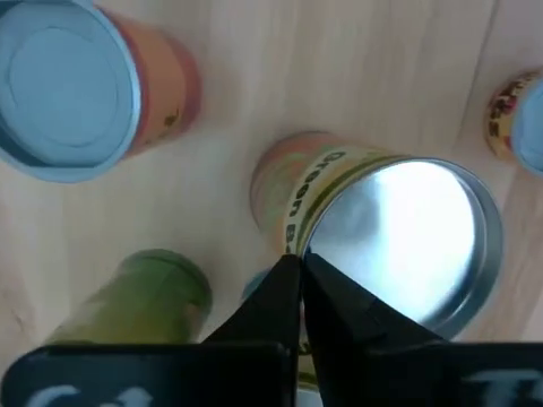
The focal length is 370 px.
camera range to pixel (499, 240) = 12.9 cm
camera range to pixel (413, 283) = 13.4 cm
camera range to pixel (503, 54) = 22.7 cm
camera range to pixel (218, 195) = 21.9 cm
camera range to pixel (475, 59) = 22.9 cm
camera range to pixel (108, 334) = 15.4 cm
